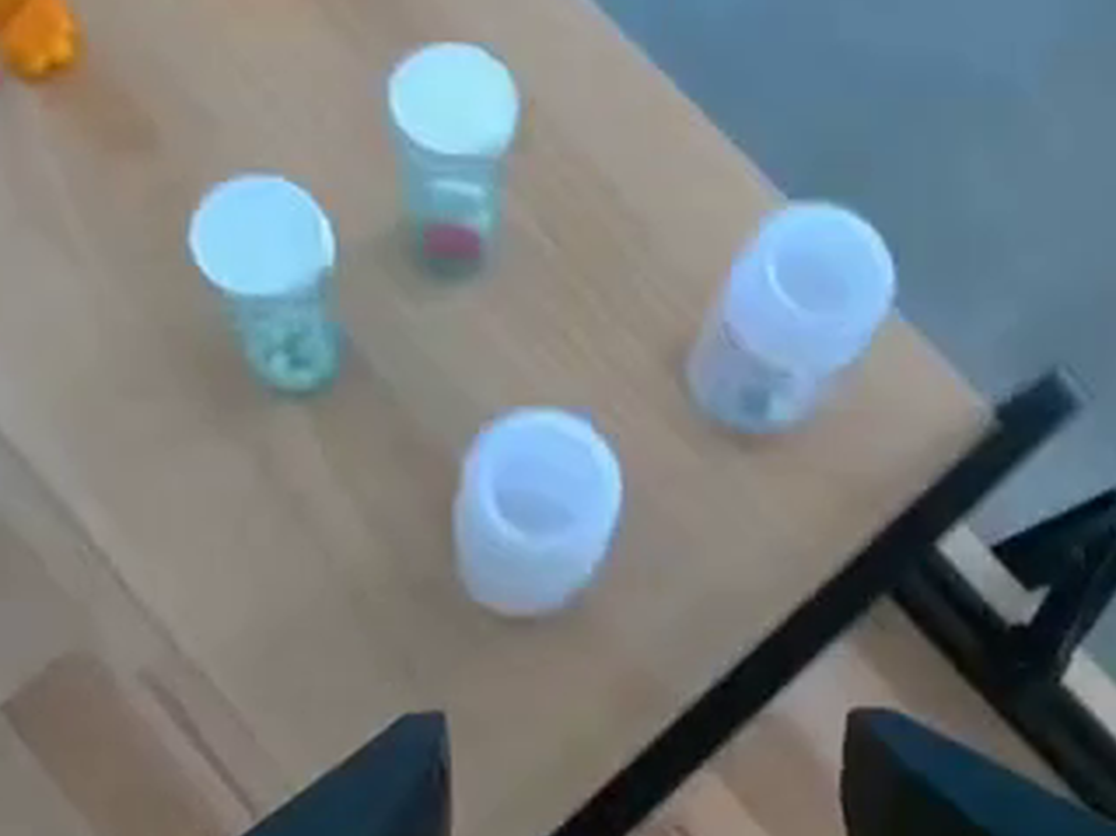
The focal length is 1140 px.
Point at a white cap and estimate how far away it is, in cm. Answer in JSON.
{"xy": [453, 99], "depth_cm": 23.4}
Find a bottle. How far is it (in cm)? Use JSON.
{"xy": [12, 15], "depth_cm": 27.4}
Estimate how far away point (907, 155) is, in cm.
142.0
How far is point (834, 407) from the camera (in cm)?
29.3
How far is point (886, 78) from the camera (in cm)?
144.2
